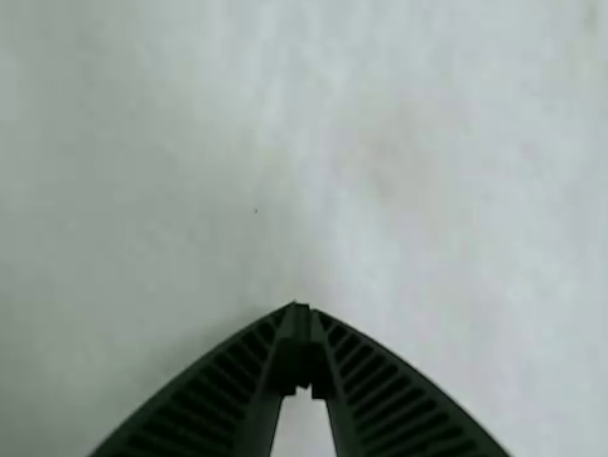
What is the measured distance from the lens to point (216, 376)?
10.3cm

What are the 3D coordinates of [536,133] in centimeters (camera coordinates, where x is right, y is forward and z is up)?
(5.2, 12.4, 2.1)

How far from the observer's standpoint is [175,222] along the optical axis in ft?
0.45

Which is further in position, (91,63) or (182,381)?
(91,63)

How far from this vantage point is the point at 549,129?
124mm

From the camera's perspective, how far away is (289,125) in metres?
0.13

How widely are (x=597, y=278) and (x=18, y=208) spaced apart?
0.14 m

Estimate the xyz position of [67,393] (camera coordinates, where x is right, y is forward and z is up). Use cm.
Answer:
(-5.9, 14.5, -4.1)

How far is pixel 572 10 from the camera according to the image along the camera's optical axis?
122 millimetres

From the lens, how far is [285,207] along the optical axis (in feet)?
0.44

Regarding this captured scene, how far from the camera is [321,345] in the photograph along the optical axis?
0.364ft

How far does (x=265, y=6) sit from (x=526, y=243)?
8.0cm

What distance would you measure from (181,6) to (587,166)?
0.325 ft

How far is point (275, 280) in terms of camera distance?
135 mm

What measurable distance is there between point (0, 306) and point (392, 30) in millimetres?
116

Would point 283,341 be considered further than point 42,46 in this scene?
No

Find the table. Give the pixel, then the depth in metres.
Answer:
(439, 128), 0.127 metres
